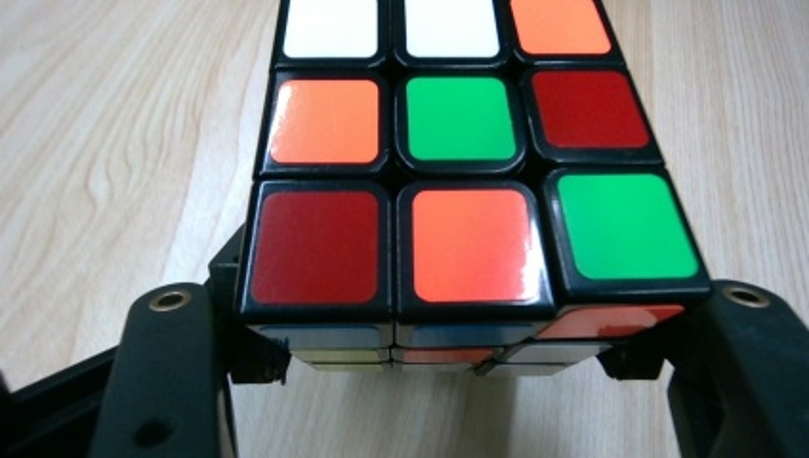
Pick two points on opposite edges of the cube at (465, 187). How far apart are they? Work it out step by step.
Physical span ≈ 6.3 cm
Opposite edges: (254, 187), (674, 187)
Span in pixels = 674 − 254 = 420 px
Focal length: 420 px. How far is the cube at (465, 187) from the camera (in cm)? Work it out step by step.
Depth = focal length × physical span / span in pixels = 420 × 6.3 / 420 = 6.3 cm
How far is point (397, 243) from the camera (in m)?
0.059
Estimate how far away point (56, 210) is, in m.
0.146
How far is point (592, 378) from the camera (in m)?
0.119
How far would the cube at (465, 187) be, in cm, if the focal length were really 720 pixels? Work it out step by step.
Depth = focal length × physical span / span in pixels = 720 × 6.3 / 420 = 10.8 cm
